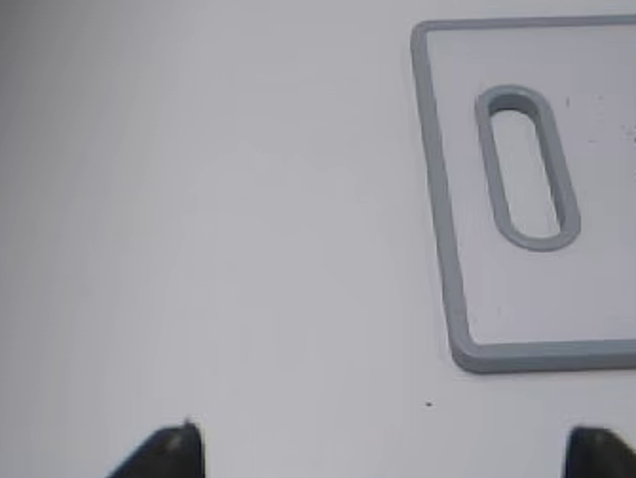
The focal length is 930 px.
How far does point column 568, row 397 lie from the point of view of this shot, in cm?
around 37.9 cm

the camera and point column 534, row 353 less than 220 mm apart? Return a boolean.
false

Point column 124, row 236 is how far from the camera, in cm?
around 43.9 cm

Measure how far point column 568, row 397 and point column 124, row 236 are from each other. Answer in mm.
around 213 mm

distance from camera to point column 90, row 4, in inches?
around 21.8 in

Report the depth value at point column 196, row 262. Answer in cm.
around 42.8 cm

